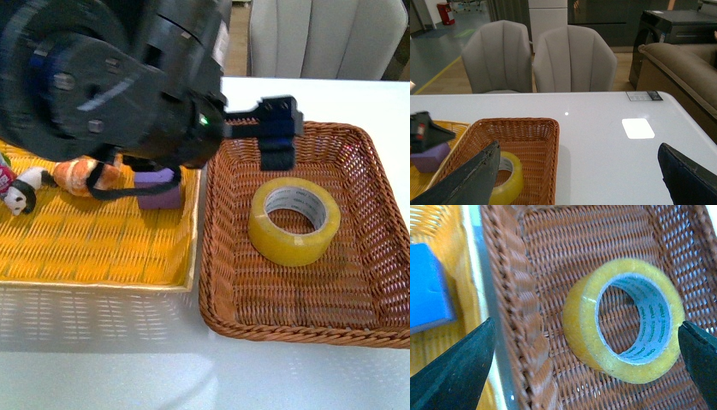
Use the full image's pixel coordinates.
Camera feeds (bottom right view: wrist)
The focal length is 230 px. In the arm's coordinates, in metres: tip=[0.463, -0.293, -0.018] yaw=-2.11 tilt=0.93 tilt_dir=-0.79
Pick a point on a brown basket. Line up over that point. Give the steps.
Brown basket: pixel (530, 225)
Spot straight below the gripper: (536, 344)
Gap right in the picture ≈ -0.009 m
Gap up in the picture ≈ 0.128 m
Picture right, in the arm's axes = (cos(yaw), sin(yaw)) = (cos(-2.11), sin(-2.11)) = (-0.513, -0.858)
Picture up, in the arm's axes = (-sin(yaw), cos(yaw)) = (0.858, -0.513)
Move = gap right · picture right + gap up · picture up = -0.009 · (-0.513, -0.858) + 0.128 · (0.858, -0.513) = (0.114, -0.058) m
Goal = tip + move = (0.463, -0.293) + (0.114, -0.058) = (0.577, -0.351) m
Length of the move = √(0.114² + (-0.058)²) = 0.128 m
Lined up before the move (within 0.02 m)? 0.128 ≥ 0.02, so no
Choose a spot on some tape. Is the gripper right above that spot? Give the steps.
Tape: pixel (625, 322)
Spot straight below the gripper: (536, 344)
Gap right in the picture ≈ 0.106 m
Gap up in the picture ≈ 0.031 m
Picture right, in the arm's axes = (cos(yaw), sin(yaw)) = (cos(-2.11), sin(-2.11)) = (-0.513, -0.858)
Picture up, in the arm's axes = (-sin(yaw), cos(yaw)) = (0.858, -0.513)
Move = gap right · picture right + gap up · picture up = 0.106 · (-0.513, -0.858) + 0.031 · (0.858, -0.513) = (-0.028, -0.107) m
Goal = tip + move = (0.463, -0.293) + (-0.028, -0.107) = (0.435, -0.400) m
Length of the move = √((-0.028)² + (-0.107)²) = 0.111 m
Lined up (within 0.02 m)? 0.111 ≥ 0.02, so no
